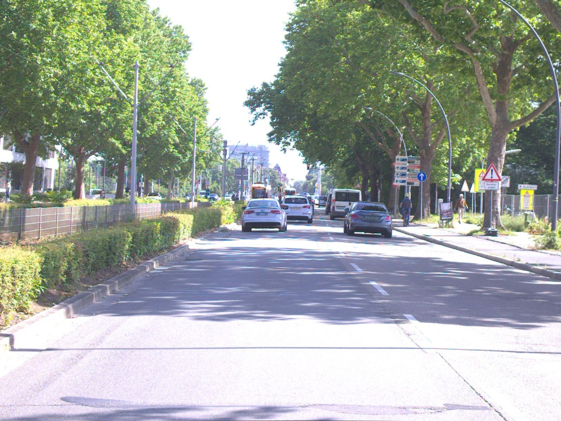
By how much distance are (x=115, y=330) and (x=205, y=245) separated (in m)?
22.6

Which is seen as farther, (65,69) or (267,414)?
(65,69)

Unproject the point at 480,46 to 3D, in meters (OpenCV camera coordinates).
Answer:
(7.96, -6.49, 47.75)

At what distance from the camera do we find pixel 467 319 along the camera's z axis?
1603cm

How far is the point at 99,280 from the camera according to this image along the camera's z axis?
18704 millimetres

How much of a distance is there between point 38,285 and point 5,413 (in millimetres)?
5296

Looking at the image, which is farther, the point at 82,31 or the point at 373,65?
the point at 82,31

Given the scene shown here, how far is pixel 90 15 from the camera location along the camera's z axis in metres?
74.0

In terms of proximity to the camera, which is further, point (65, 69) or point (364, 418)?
point (65, 69)

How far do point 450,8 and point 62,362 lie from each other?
1487 inches

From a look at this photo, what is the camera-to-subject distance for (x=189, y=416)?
8605mm

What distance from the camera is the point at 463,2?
42194mm

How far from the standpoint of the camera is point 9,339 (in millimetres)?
12019

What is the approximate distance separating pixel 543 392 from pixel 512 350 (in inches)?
114

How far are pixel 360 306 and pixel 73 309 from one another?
14.2ft

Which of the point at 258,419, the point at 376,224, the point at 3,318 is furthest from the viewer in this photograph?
the point at 376,224

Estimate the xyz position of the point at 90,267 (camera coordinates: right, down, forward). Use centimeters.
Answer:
(-274, 82, 1736)

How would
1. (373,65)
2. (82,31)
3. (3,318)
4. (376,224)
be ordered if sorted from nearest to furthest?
1. (3,318)
2. (376,224)
3. (373,65)
4. (82,31)

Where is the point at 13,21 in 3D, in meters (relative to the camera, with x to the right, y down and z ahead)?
(-15.71, -11.03, 70.68)

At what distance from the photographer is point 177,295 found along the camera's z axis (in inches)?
736

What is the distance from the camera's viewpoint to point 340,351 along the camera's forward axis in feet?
39.4

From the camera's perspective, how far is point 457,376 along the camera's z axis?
10625 mm

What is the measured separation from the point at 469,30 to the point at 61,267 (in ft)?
107
